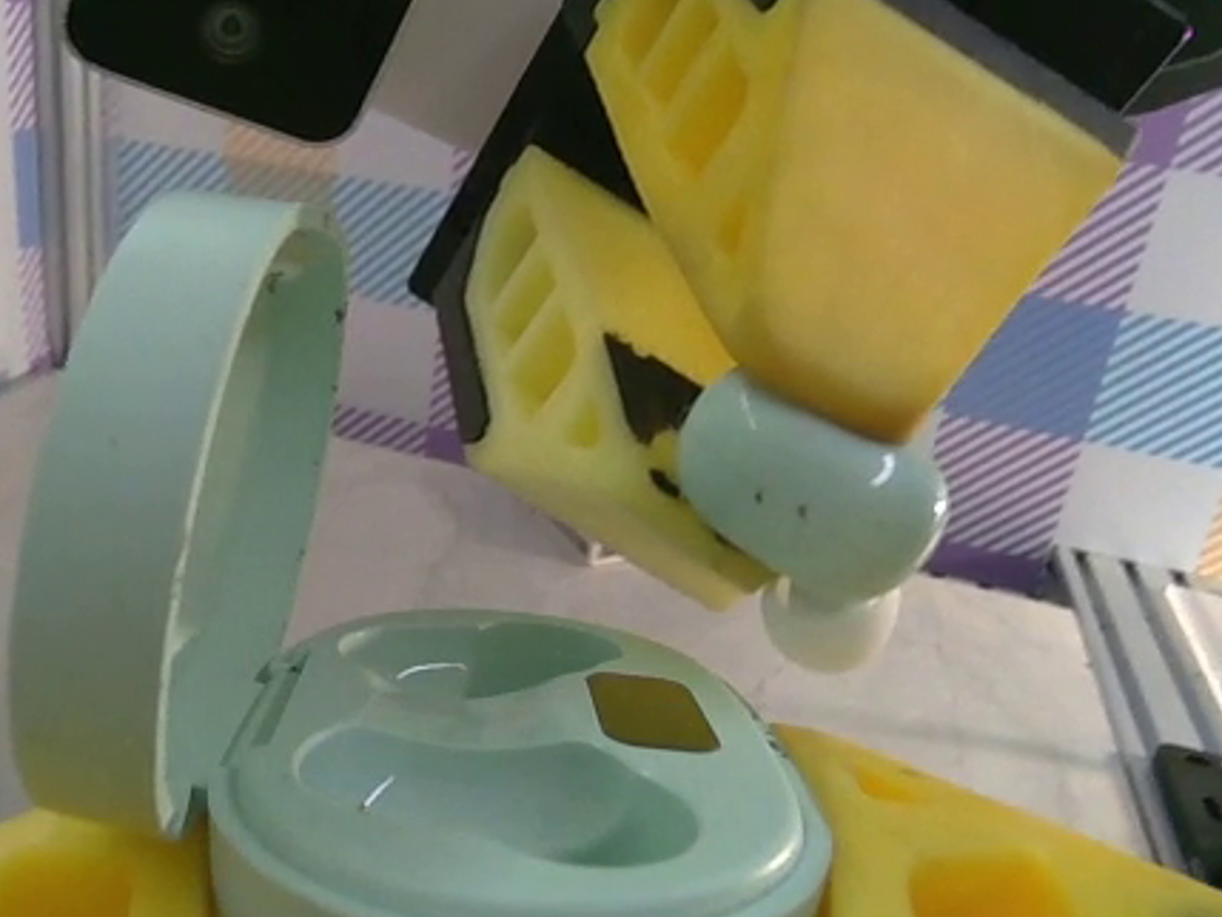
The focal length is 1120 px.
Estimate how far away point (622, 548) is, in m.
0.106
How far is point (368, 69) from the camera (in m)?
0.152
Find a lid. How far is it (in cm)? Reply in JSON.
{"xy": [169, 499], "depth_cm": 5.5}
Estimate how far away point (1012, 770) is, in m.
0.516
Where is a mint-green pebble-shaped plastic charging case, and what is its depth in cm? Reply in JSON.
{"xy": [511, 798], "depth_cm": 6.9}
